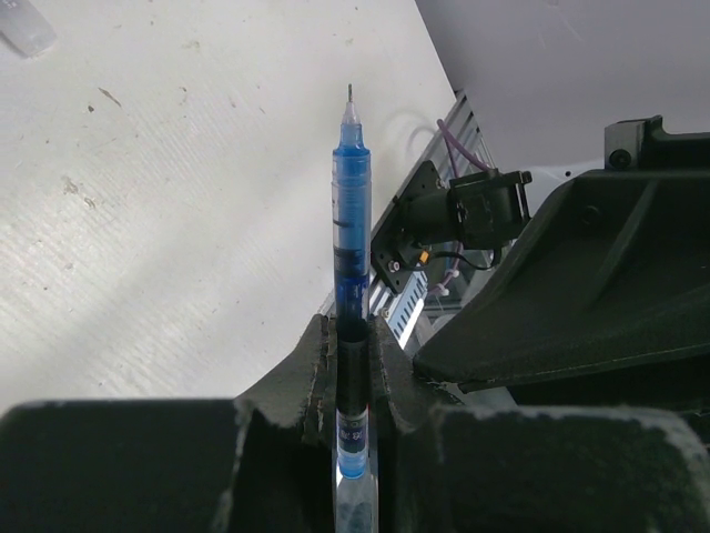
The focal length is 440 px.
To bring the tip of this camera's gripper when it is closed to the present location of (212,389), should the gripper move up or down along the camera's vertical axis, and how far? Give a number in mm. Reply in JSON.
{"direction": "down", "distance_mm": 68}

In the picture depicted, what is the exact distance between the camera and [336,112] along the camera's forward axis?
456mm

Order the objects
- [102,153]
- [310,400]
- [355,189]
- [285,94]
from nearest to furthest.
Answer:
[310,400] → [355,189] → [102,153] → [285,94]

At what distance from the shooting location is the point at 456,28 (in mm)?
654

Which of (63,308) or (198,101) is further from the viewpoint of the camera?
(198,101)

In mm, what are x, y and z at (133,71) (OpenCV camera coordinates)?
(-151, -136, 294)

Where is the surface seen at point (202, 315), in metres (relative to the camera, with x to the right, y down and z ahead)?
(-0.111, 0.033, 0.316)

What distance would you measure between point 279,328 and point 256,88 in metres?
0.21

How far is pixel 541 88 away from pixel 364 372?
0.68 meters

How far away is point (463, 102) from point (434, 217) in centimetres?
31.5

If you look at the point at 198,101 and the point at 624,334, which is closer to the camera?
the point at 624,334

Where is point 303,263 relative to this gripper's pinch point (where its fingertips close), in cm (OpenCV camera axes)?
(-4.8, -2.5, 24.9)

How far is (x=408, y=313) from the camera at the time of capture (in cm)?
52.5

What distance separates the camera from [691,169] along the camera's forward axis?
11.5 cm

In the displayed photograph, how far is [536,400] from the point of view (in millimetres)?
94

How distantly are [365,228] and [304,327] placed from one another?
29.2 cm

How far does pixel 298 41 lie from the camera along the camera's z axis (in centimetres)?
42.1

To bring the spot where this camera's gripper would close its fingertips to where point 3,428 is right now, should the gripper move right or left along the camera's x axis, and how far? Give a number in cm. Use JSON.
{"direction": "left", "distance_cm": 2.6}

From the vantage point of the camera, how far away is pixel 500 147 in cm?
75.9

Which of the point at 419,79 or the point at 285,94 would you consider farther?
the point at 419,79

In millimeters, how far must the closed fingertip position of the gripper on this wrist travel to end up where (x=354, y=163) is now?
64

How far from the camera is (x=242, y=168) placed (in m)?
0.36

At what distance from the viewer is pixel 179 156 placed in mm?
314

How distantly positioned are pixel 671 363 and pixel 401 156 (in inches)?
18.95

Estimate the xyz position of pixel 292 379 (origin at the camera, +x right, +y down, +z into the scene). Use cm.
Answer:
(-1.3, 2.2, 8.8)

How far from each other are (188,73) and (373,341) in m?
0.30

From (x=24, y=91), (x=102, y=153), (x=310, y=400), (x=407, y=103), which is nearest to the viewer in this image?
(x=310, y=400)
